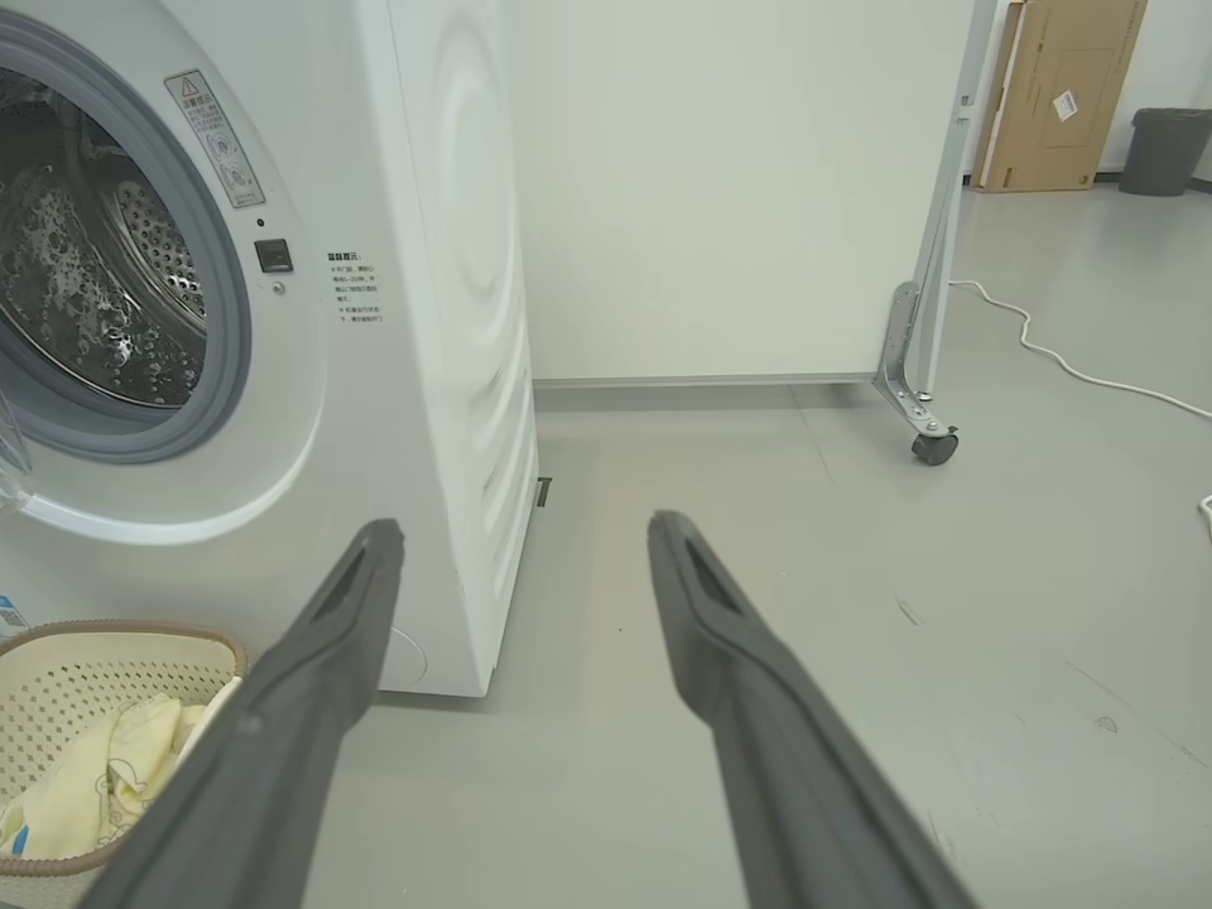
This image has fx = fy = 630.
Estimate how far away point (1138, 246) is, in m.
1.78
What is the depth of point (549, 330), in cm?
107.5
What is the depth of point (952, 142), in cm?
87.5
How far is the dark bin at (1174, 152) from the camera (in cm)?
229.2
